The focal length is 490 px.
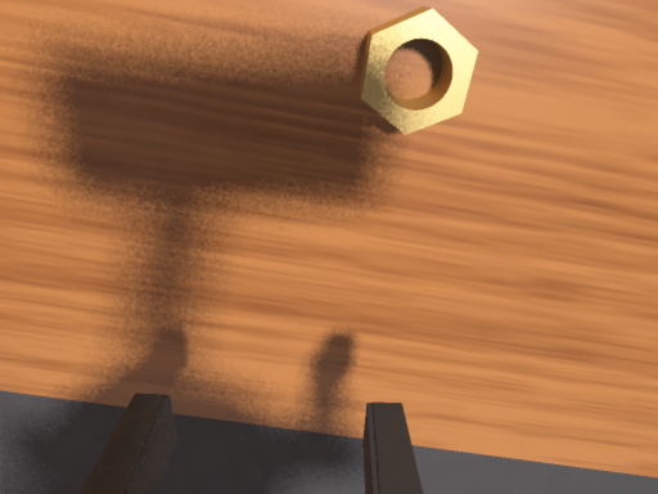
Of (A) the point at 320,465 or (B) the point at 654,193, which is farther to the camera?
(A) the point at 320,465

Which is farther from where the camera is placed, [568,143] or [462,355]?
[462,355]

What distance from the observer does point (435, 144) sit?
10.6 cm

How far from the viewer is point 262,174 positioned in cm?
11.0

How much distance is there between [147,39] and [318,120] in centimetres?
3.7

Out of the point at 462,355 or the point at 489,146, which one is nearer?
the point at 489,146

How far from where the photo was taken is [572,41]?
9.6cm

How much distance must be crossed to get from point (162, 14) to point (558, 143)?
8.5 cm

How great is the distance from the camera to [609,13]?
0.306 feet

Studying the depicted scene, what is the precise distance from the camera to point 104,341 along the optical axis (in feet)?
0.436

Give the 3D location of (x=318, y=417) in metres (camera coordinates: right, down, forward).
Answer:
(-0.003, 0.051, 0.146)

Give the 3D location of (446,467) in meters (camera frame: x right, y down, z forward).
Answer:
(0.038, 0.071, 0.157)

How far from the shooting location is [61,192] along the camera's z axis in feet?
0.368

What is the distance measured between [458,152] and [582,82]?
28 millimetres

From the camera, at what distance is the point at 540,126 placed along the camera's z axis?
0.104m

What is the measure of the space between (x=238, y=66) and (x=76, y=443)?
12.7 centimetres

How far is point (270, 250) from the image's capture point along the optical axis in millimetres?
119
